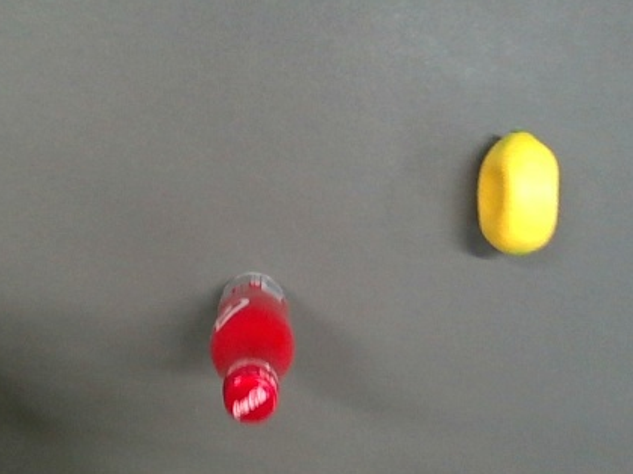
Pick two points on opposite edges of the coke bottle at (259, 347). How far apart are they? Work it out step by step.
Actual size ≈ 4.9 cm
Edges: (210, 347), (293, 347)
Size in the image = 293 - 210 = 83 px
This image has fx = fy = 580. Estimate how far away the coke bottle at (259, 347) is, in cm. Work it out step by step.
Depth = focal length · actual size / size in the image = 580 · 4.9 / 83 = 34.2 cm
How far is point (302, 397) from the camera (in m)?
0.483
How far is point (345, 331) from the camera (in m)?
0.468
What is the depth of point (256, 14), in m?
0.410
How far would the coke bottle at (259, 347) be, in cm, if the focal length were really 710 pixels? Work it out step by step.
Depth = focal length · actual size / size in the image = 710 · 4.9 / 83 = 41.9 cm
